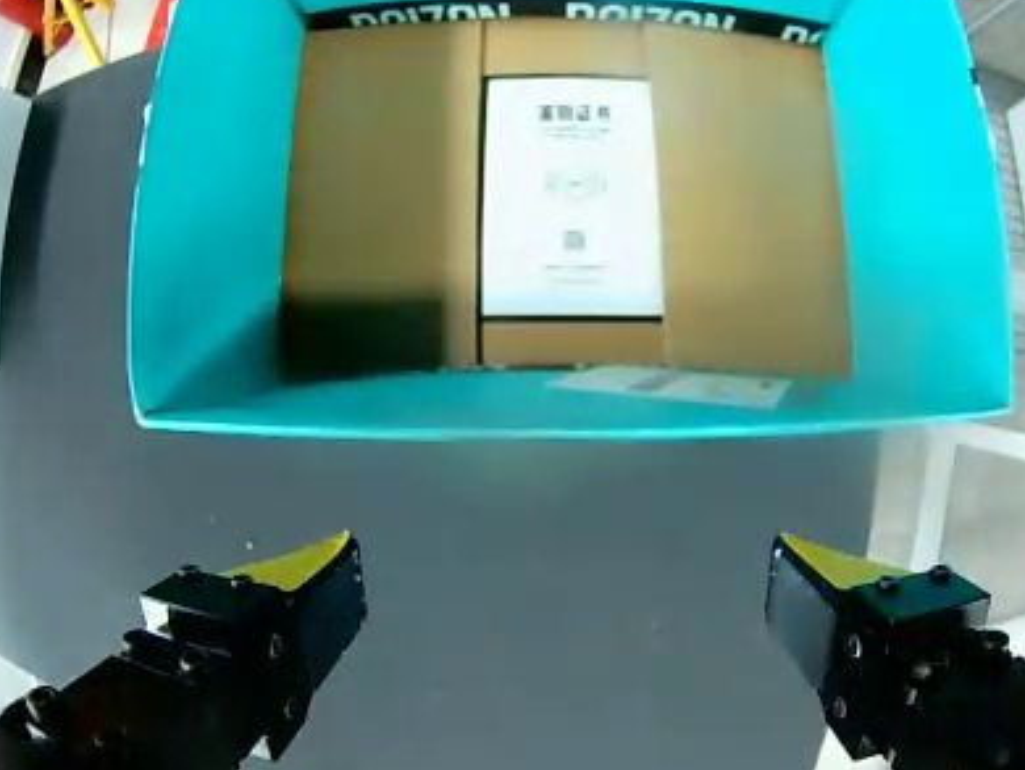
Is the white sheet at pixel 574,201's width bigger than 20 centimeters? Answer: no
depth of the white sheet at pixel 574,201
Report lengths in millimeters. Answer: 347 millimeters
